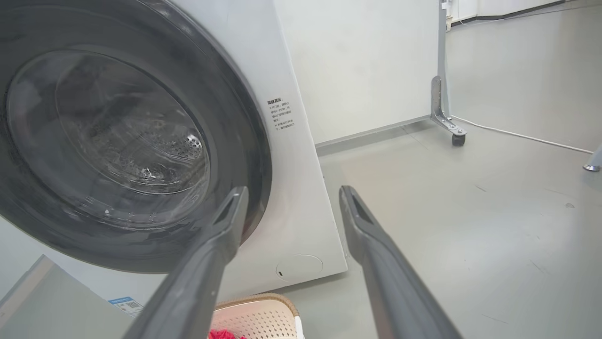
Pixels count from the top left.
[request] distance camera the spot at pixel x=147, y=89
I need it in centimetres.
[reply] 33.0 centimetres, roughly.
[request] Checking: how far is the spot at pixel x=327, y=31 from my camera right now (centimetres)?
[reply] Approximately 78.6 centimetres.
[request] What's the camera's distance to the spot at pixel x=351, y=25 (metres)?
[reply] About 0.782 metres from the camera.
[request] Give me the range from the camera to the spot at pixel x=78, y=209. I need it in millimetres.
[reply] About 417 millimetres.
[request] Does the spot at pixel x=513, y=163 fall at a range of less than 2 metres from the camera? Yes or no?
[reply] Yes.
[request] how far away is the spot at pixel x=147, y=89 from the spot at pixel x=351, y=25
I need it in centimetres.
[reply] Close to 72.1 centimetres.
